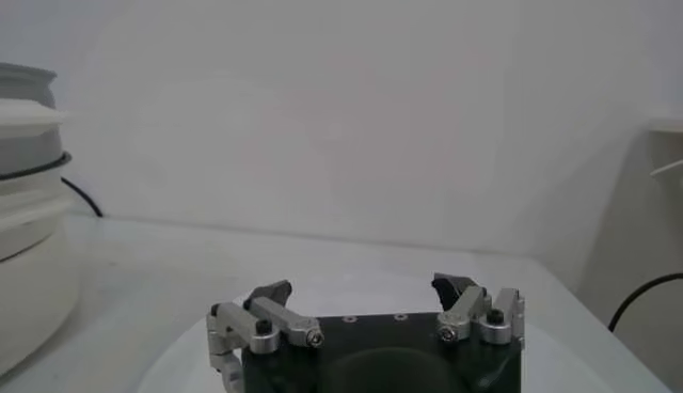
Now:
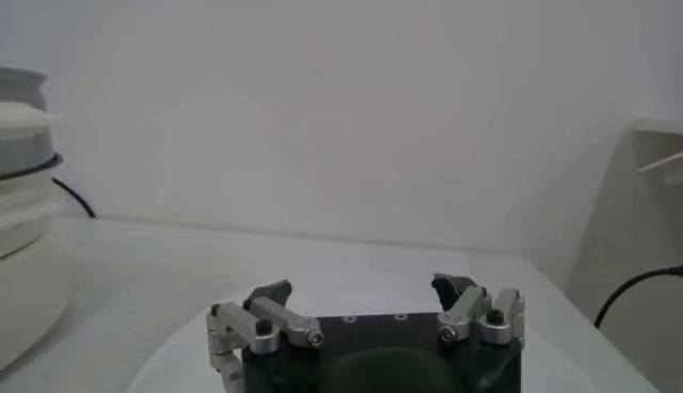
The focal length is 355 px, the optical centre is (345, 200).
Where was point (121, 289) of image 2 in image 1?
[127, 290]
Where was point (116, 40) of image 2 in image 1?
[124, 39]
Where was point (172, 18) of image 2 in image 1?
[180, 18]
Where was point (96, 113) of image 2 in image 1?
[104, 113]
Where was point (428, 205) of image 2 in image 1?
[436, 206]
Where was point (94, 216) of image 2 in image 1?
[101, 215]
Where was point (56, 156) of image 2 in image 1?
[64, 155]
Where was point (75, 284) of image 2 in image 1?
[81, 284]
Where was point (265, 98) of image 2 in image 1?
[272, 98]
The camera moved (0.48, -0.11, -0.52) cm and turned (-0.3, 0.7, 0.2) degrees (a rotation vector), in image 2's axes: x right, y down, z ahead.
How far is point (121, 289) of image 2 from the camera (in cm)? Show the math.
Match in image 1: (127, 290)
Lens distortion: small
With the camera's turn undone = (127, 290) rotated by (0.3, -0.7, -0.2) degrees = (122, 289)
Disparity in x = 122 - 121 = 1 px, too small to triangulate
Depth by eye ≈ 39.3 cm
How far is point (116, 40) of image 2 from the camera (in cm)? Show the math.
Match in image 1: (124, 39)
Lens distortion: small
With the camera's turn undone = (124, 39) rotated by (0.3, -0.7, -0.2) degrees = (117, 36)
Disparity in y = 36 - 40 = -4 px, too small to triangulate
Depth by eye ≈ 50.1 cm
